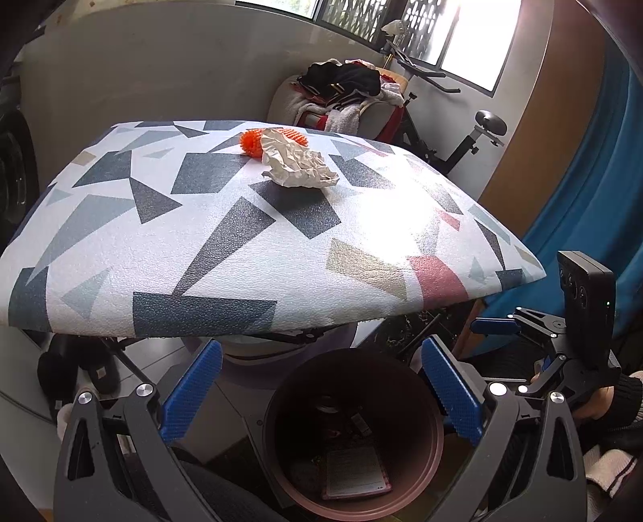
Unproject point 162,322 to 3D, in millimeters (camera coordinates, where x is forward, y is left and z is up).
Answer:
(155, 117, -42)

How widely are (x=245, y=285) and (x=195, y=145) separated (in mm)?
347

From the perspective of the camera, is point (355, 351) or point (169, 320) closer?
point (169, 320)

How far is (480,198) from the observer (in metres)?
0.951

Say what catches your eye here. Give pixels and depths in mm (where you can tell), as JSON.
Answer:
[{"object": "flat pink-edged package", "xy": [354, 474], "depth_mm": 285}, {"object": "exercise bike", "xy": [461, 154], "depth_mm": 1168}, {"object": "blue curtain", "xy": [582, 225]}, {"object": "patterned table", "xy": [201, 249], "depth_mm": 210}, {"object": "brown round bin", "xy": [354, 434], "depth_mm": 405}]

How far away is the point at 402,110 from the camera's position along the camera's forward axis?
42.98 inches

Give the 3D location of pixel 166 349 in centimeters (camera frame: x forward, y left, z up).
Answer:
(57.2, 43.0, -23.2)

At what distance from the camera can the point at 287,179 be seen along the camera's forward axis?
26.8 cm

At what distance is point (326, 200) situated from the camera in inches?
12.90

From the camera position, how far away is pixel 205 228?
0.752 ft

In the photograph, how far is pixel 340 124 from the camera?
96.3 centimetres

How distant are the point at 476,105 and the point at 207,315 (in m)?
1.835

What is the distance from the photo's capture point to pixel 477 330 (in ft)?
0.749

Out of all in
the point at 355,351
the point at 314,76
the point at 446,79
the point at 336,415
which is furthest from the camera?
the point at 446,79

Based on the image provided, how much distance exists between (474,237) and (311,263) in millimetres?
324

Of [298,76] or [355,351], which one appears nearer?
[355,351]

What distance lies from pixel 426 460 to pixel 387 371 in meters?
0.165

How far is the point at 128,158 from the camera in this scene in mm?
301
